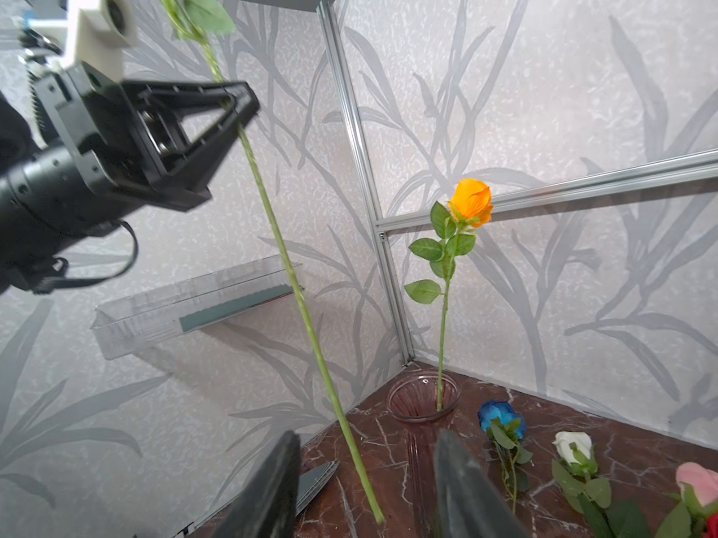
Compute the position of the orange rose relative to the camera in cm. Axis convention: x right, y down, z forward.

(15.6, -9.4, 43.7)

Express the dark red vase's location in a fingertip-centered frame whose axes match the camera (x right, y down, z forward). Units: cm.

(8.2, 11.1, 32.7)

